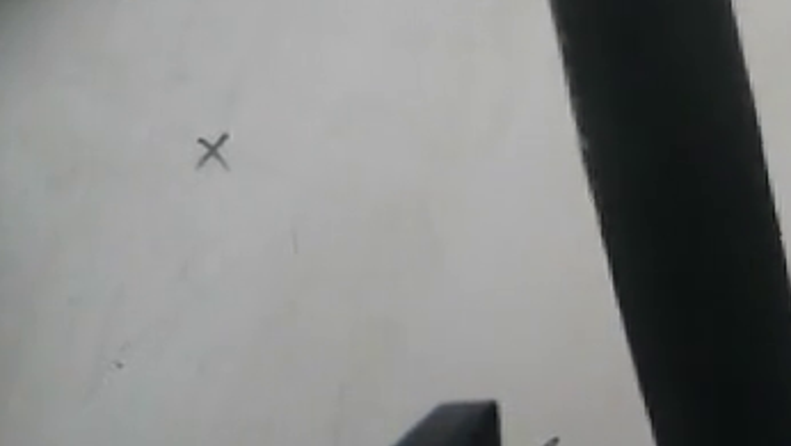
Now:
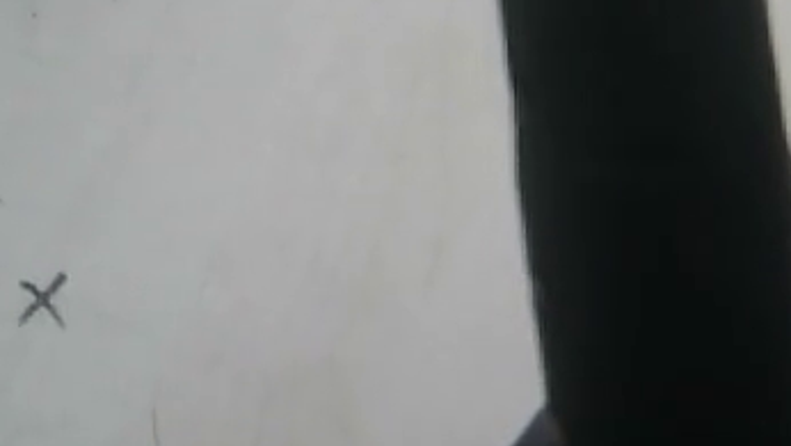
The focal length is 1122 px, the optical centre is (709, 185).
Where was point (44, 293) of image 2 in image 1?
[213, 147]
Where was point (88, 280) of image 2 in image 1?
[241, 137]
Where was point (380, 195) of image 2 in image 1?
[453, 77]
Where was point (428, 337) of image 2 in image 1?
[490, 183]
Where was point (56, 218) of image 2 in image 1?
[220, 92]
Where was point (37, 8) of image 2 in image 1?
out of view
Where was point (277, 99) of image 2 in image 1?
[376, 5]
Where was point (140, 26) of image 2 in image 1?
out of view
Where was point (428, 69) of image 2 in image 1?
out of view
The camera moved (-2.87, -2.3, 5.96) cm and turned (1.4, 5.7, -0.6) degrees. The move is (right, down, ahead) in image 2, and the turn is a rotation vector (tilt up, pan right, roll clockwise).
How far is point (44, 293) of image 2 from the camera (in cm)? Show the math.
In image 1: (213, 147)
Lens distortion: too large to triangulate
Estimated depth ~ 19.6 cm
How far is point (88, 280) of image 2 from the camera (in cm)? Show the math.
In image 1: (241, 137)
Lens distortion: small
With the camera's turn undone = (241, 137) rotated by (-1.4, -5.7, 0.6) degrees = (105, 157)
Shift in y = 157 - 280 = -123 px
Pixels from centre = 157 - 185 = -28 px
Depth = (focal length * move down - pixels from centre * move ahead) / shift = (1122 * (-2.3) - (-28) * 5.96) / (-123) = (-2580.6 - (-166.88)) / (-123) = -2413.72 / (-123) = 19.6 cm
